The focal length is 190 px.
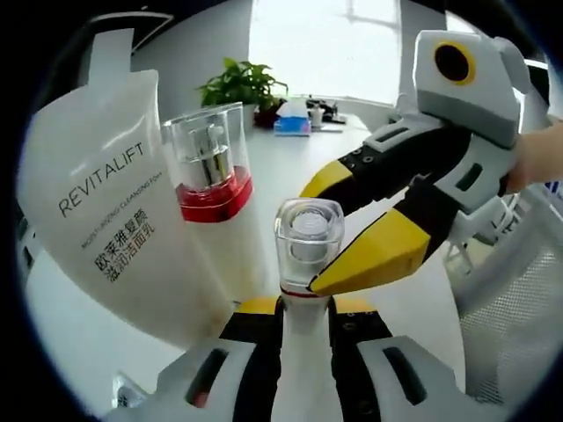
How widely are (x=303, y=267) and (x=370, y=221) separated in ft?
0.684

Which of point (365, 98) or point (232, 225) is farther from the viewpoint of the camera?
point (365, 98)

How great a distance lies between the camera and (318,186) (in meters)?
0.099

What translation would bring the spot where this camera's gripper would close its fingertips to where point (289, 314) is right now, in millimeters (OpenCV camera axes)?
(-4, 9, -22)

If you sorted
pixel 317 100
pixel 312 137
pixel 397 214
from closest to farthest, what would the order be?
pixel 397 214 → pixel 312 137 → pixel 317 100

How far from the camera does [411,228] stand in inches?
2.46

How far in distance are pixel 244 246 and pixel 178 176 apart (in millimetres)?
48

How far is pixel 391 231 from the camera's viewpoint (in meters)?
0.065

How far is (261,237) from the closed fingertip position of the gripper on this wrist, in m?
0.122

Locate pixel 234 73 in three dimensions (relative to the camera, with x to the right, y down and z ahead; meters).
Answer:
(-0.282, -0.613, 0.584)

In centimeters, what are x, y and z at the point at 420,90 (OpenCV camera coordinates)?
(8.1, -8.5, 8.3)

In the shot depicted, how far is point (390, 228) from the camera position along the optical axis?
6.6 centimetres

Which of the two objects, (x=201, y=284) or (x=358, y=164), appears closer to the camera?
(x=201, y=284)

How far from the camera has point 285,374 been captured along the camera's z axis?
109mm

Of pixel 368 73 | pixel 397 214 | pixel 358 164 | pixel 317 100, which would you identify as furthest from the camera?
pixel 368 73

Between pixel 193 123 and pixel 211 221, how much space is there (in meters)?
0.043

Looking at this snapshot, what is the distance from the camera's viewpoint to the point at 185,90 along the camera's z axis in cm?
169.8

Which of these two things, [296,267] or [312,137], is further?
[312,137]

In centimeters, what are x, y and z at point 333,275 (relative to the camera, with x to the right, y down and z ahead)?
(1.3, 2.2, 6.8)

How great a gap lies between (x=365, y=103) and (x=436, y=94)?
207.9 cm

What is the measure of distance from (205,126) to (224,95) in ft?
2.460

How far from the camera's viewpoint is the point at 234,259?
0.092 metres

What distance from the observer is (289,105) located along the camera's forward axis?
23.92 inches

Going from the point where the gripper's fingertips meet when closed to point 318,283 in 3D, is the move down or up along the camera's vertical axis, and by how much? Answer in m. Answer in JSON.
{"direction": "up", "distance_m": 0.024}

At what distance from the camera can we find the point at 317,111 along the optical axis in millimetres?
820

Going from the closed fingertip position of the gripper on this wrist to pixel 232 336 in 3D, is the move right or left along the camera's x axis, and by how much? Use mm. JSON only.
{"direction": "left", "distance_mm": 26}

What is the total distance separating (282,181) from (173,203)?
30.8 cm
